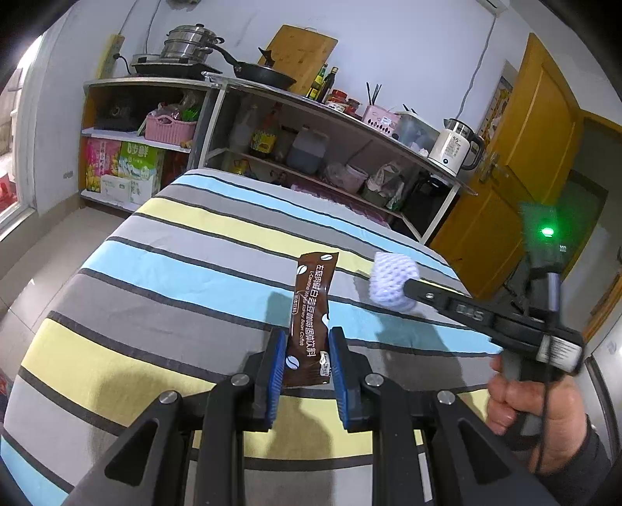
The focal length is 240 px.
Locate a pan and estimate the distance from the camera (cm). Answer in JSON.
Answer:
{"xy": [264, 74], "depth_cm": 68.8}

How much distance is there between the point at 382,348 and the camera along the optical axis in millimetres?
210

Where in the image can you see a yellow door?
(536, 129)

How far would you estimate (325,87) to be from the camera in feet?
3.020

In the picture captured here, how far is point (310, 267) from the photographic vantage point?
5.87 inches

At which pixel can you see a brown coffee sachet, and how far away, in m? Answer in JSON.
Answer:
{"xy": [311, 311], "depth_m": 0.129}

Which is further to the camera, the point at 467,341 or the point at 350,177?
the point at 350,177

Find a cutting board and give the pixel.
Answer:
(299, 54)

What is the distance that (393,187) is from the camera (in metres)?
1.134

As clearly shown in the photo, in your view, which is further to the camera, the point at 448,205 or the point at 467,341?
the point at 448,205

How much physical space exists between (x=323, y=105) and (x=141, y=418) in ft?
2.798

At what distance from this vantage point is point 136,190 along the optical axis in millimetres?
838

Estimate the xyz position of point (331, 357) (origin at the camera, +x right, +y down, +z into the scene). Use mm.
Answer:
(10, 39, 105)

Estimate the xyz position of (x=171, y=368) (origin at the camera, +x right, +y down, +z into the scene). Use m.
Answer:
(-0.085, 0.060, 0.122)

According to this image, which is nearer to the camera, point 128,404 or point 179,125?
point 128,404

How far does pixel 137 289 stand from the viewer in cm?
15.0

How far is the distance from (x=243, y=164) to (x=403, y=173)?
0.875 metres

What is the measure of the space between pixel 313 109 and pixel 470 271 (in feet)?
4.075

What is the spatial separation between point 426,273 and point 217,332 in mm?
370

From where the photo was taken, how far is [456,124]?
0.700 metres

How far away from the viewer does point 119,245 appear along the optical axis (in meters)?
0.171
